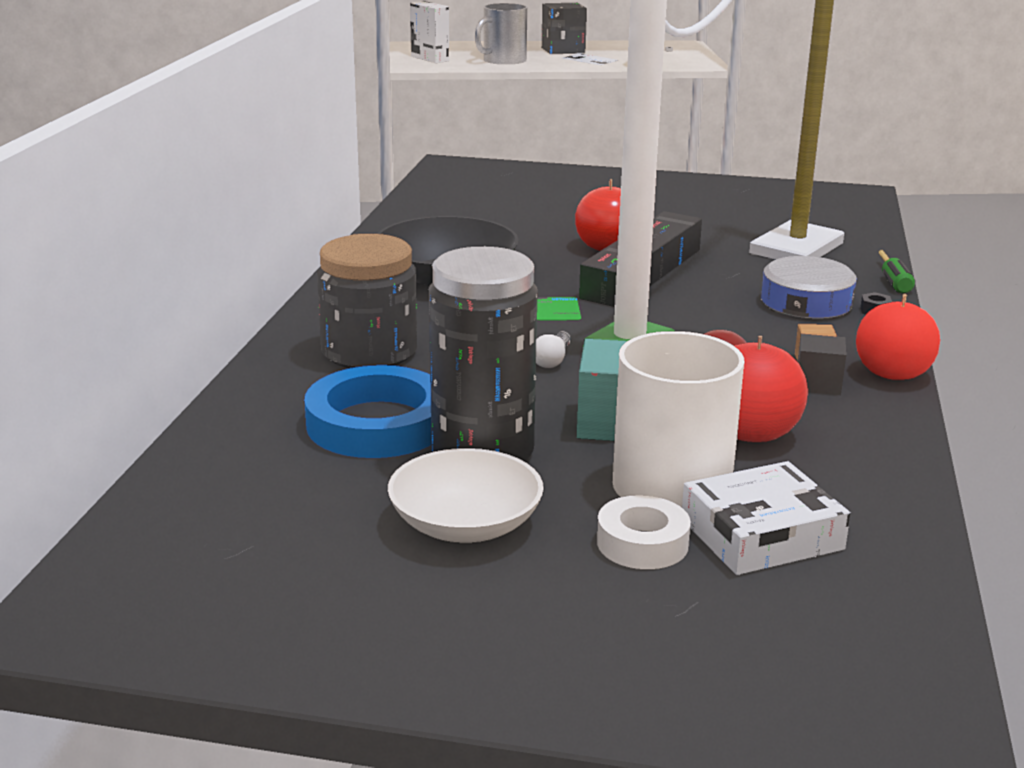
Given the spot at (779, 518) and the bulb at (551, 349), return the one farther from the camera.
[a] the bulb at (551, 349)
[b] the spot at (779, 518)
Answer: a
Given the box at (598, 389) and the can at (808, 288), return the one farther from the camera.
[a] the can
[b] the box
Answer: a
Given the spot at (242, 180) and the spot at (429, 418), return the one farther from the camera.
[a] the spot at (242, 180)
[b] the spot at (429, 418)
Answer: a
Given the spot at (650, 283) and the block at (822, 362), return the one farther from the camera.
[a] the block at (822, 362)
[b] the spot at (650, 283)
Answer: b
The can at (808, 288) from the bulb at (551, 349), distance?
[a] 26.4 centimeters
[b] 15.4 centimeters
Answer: a
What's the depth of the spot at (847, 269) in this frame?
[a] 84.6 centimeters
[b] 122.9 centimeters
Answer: b
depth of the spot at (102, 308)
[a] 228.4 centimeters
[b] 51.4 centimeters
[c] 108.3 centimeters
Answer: c
